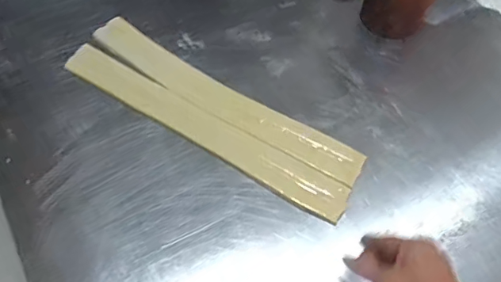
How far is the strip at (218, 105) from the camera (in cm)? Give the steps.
Endpoints: (99, 28), (358, 175)
Real size ≈ 35.8 cm
Size in the image = √((358 − 99)² + (175 − 28)²) = 298 px
Focal length ≈ 490 px
Distance from the camera = focal length × real size ÷ size in the image = 490 × 35.8 ÷ 298 = 58.9 cm
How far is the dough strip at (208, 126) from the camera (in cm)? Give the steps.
Endpoints: (71, 57), (346, 208)
Real size ≈ 36.3 cm
Size in the image = √((346 − 71)² + (208 − 57)²) = 314 px
Distance from the camera = focal length × real size ÷ size in the image = 490 × 36.3 ÷ 314 = 56.6 cm
